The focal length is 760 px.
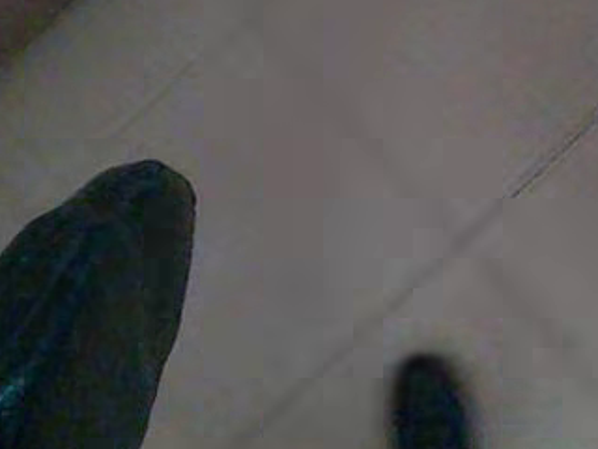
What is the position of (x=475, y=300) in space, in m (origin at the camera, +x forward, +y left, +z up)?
(0.653, -0.154, -0.066)

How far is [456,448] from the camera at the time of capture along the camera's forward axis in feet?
2.14

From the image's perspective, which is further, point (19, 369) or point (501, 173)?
point (501, 173)

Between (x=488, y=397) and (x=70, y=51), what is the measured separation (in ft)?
1.80

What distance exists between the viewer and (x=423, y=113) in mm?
677

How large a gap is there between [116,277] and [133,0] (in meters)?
0.77

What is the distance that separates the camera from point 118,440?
81mm

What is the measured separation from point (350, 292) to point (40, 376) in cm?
62.4

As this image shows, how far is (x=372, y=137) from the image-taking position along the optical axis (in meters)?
0.69

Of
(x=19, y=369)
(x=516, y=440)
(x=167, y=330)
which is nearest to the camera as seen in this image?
(x=19, y=369)

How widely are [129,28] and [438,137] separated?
1.134 feet

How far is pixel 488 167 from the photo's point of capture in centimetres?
65.7

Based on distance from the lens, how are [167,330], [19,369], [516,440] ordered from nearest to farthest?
[19,369] < [167,330] < [516,440]

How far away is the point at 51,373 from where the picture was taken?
6.6 cm

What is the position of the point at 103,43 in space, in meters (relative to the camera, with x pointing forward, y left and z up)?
(0.802, 0.202, 0.189)

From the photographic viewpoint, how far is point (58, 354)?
0.217 feet

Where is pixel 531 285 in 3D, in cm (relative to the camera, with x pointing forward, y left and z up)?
(64.0, -20.0, -5.2)

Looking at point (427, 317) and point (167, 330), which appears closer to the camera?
point (167, 330)

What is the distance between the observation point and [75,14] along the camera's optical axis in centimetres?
81.7

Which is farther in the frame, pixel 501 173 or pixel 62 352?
pixel 501 173

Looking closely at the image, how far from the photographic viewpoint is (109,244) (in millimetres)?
75

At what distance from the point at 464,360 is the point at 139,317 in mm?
604

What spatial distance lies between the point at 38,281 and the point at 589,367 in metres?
0.62
